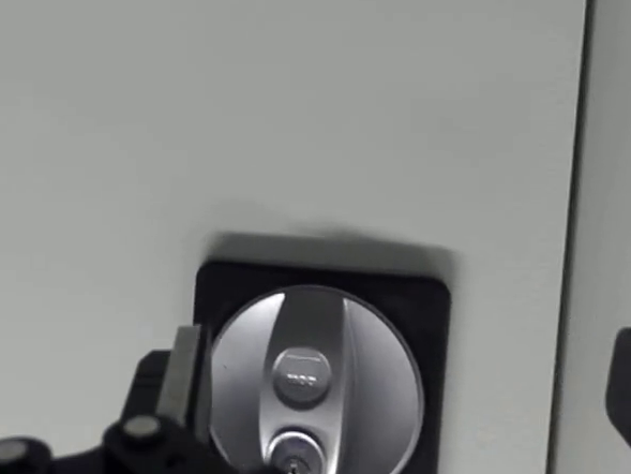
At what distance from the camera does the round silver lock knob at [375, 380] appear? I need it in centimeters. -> about 24.9 cm
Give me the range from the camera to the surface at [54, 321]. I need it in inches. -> about 11.3 in
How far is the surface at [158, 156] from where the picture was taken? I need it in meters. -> about 0.276 m
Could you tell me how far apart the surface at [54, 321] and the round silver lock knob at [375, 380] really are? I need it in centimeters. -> about 13.2 cm
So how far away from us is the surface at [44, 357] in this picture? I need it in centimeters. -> about 28.9 cm
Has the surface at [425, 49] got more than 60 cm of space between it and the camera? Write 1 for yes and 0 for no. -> 0
